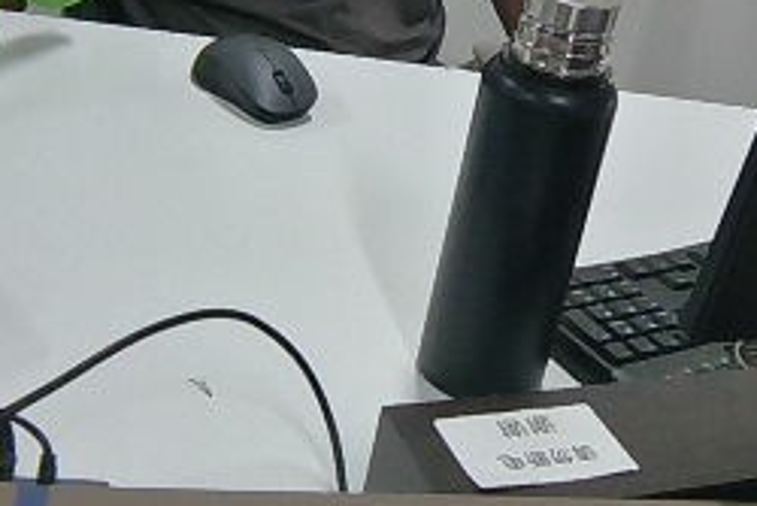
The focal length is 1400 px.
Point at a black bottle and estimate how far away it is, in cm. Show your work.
Location: (546, 101)
Opposite edges: (461, 174), (588, 205)
Apparent span = √((588 - 461)² + (205 - 174)²) = 131 px
Real span ≈ 6.6 cm
Distance from the camera = focal length · real span / apparent span = 1400 · 6.6 / 131 = 70.5 cm
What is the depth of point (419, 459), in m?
0.581
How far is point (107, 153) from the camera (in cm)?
90.1
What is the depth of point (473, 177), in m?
0.704
